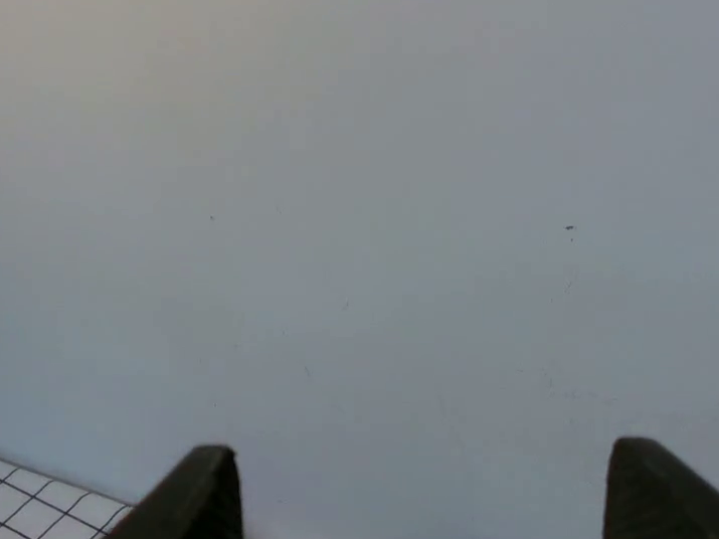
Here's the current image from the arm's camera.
Looking at the point at (x=153, y=404) and the wall near (x=370, y=145), what sits nearer the lens is the wall near (x=370, y=145).
The estimated depth of the point at (x=208, y=173) from the camera is 634mm.
For the point at (x=413, y=8) versus the point at (x=386, y=487), closer to the camera is the point at (x=413, y=8).
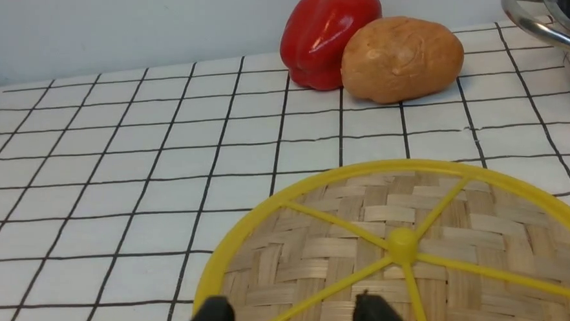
The estimated depth of the point at (x=567, y=204) from the camera is 326mm.
For the red pepper near (x=326, y=30) versus the point at (x=474, y=224), closer to the camera is the point at (x=474, y=224).
